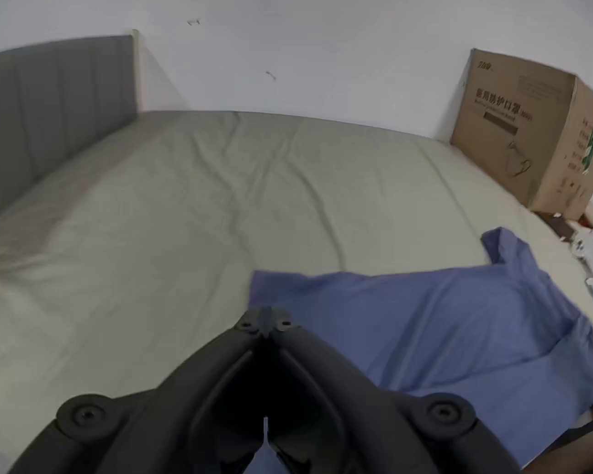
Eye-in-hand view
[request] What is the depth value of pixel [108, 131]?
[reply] 70.1 centimeters
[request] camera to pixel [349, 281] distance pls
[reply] 35.9 centimeters
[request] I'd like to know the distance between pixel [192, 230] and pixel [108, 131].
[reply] 67.8 centimeters
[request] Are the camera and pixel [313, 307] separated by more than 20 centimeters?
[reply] yes
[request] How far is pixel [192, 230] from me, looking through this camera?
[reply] 39.7 centimeters
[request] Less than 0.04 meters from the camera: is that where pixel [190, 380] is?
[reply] no
